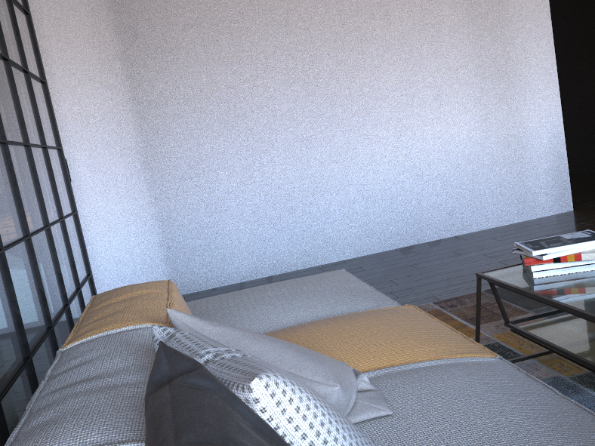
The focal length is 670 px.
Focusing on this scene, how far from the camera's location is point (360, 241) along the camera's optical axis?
5.32 meters

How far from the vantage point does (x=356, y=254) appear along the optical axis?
5326 millimetres

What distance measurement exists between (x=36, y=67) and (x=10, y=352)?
2111 millimetres

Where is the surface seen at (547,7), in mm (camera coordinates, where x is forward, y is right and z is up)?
(5434, 2020, 1734)

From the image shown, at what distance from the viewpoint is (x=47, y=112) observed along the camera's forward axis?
3769 mm

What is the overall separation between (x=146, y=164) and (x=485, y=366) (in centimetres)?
379

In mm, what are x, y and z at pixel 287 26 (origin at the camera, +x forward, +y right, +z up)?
(5067, -75, 1472)

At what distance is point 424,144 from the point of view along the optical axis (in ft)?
17.5

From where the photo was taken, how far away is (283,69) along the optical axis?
16.7ft

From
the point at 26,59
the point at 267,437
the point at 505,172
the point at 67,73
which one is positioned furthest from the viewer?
the point at 505,172

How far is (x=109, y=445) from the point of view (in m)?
0.90

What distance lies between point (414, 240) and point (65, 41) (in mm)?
3007

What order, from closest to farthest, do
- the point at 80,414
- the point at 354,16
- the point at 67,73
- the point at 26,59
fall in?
the point at 80,414, the point at 26,59, the point at 67,73, the point at 354,16

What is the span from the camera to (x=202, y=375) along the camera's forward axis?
0.84 m

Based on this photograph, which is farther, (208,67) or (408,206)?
(408,206)

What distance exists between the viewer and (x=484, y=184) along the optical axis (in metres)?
5.47

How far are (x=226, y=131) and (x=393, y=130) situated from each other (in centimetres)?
130

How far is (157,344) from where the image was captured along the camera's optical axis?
117cm

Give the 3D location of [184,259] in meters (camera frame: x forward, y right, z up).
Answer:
(5.08, -0.85, -0.28)

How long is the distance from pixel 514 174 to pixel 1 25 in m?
4.02

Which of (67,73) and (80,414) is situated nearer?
(80,414)

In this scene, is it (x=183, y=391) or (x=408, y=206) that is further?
(x=408, y=206)

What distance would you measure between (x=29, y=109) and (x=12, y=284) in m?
1.30
